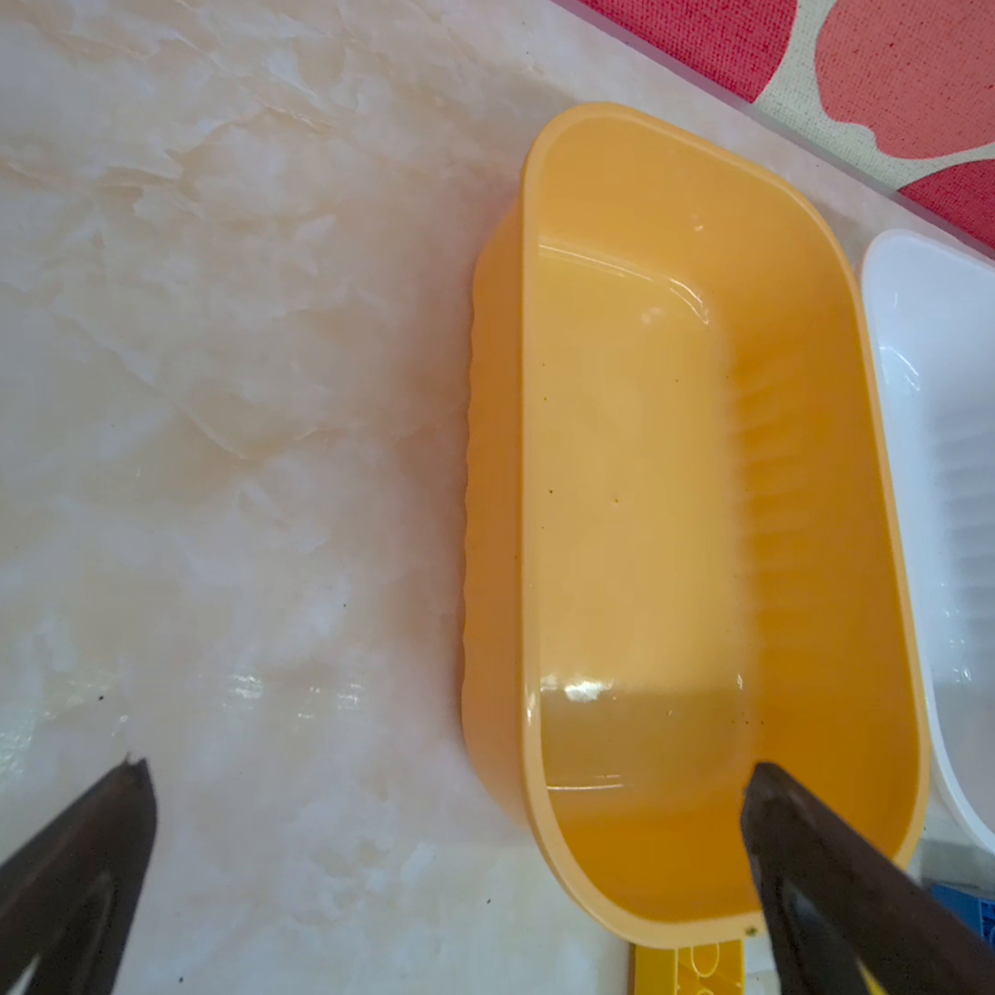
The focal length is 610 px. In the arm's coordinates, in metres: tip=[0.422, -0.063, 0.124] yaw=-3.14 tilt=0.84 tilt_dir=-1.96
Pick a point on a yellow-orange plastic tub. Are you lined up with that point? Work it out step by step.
Yellow-orange plastic tub: pixel (692, 631)
Where the gripper would land if lowered straight down: (302, 717)
Gap right in the image ≈ 0.162 m
Gap up in the image ≈ 0.025 m
Image right, in the arm's axes = (cos(yaw), sin(yaw)) = (cos(-3.14), sin(-3.14)) = (-1.000, -0.002)
Image up, in the arm's axes = (-sin(yaw), cos(yaw)) = (0.002, -1.000)
Move = gap right · image right + gap up · image up = 0.162 · (-1.000, -0.002) + 0.025 · (0.002, -1.000) = (-0.162, -0.025) m
New position = tip + move = (0.422, -0.063) + (-0.162, -0.025) = (0.260, -0.088) m
Length of the move = √((-0.162)² + (-0.025)²) = 0.164 m
Lined up (within 0.02 m)? 0.164 ≥ 0.02, so no
